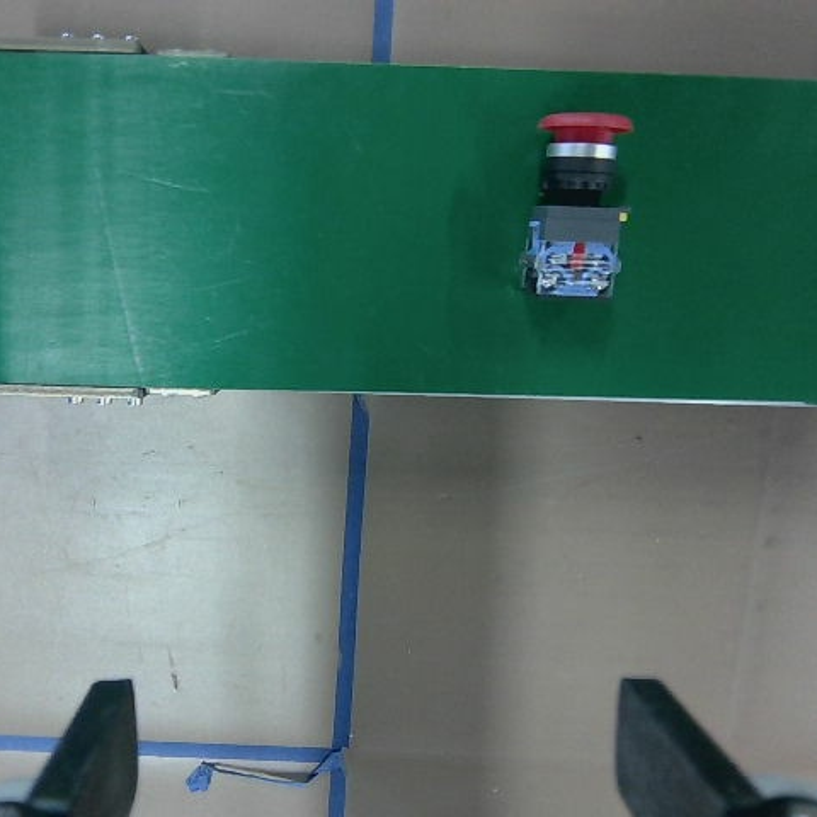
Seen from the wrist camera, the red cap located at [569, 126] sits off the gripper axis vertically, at 160 mm up.
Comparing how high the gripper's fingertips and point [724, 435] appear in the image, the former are lower.
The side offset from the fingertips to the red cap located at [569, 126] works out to 94 mm to the right.
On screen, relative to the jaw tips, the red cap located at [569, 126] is higher.
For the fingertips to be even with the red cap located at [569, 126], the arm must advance 205 mm.
